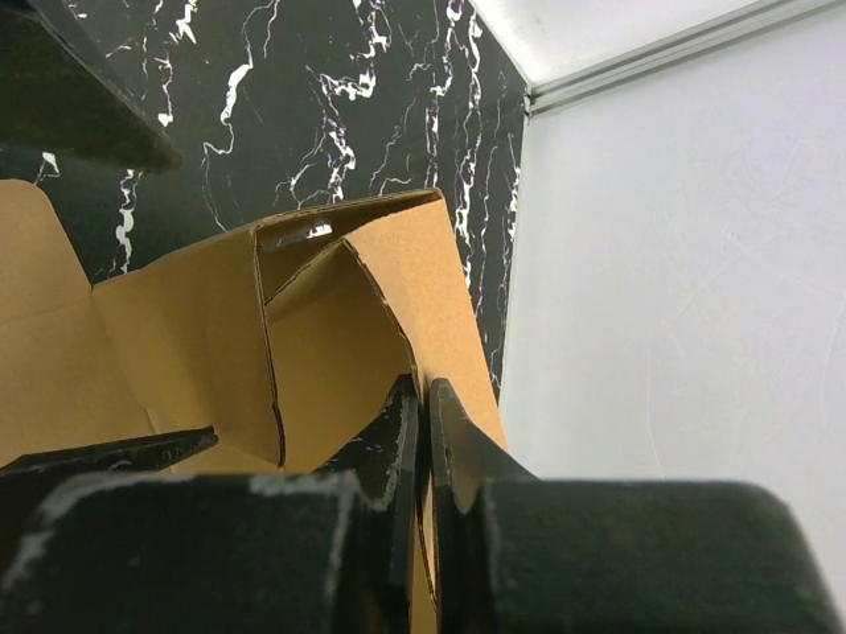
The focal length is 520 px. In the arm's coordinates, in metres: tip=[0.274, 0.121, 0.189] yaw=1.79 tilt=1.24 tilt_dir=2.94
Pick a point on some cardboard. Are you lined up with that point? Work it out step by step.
Cardboard: pixel (262, 362)
Spot straight below the gripper: (156, 400)
Offset right in the image ≈ -0.036 m (as if seen from straight overhead; perspective puts the point's pixel right of the landing spot)
Offset up in the image ≈ 0.007 m
Image right, in the arm's axes = (cos(yaw), sin(yaw)) = (cos(1.79), sin(1.79)) = (-0.217, 0.976)
Image up, in the arm's axes = (-sin(yaw), cos(yaw)) = (-0.976, -0.217)
Move = offset right * image right + offset up * image up = -0.036 * (-0.217, 0.976) + 0.007 * (-0.976, -0.217) = (0.001, -0.037) m
New position = tip + move = (0.274, 0.121) + (0.001, -0.037) = (0.275, 0.084) m
Length of the move = sqrt(0.001^2 + (-0.037)^2) = 0.037 m
Lined up (within 0.02 m)? 0.037 >= 0.02, so no
